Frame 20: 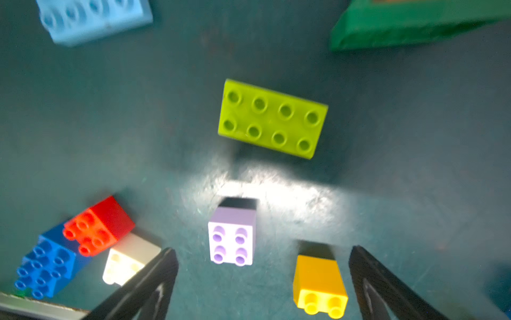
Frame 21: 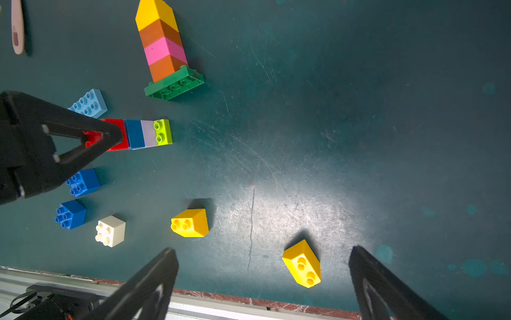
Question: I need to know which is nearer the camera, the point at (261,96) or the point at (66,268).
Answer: The point at (261,96).

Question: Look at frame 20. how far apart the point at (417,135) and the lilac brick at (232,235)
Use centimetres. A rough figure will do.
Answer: 14 cm.

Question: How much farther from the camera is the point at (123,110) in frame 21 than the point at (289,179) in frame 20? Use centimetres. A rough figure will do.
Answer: 13 cm.

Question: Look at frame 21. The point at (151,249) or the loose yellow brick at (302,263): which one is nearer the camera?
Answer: The loose yellow brick at (302,263).

